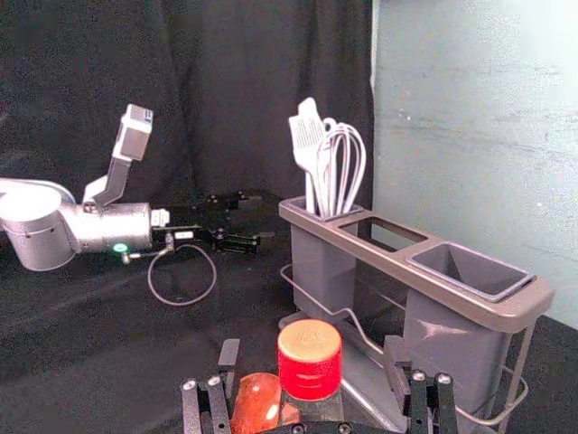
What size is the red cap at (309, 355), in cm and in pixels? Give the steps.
Real size ≈ 3.5 cm
Opposite edges: (309, 319), (309, 400)
Size in the image = 400 - 319 = 81 px
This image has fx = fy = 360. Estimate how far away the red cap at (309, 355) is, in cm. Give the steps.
Distance = focal length * real size / size in the image = 360 * 3.5 / 81 = 15.6 cm
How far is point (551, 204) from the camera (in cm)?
66.6
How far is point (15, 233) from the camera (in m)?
0.368
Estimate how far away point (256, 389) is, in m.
0.317
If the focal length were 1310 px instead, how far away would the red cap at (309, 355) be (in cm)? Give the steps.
Distance = focal length * real size / size in the image = 1310 * 3.5 / 81 = 56.6 cm
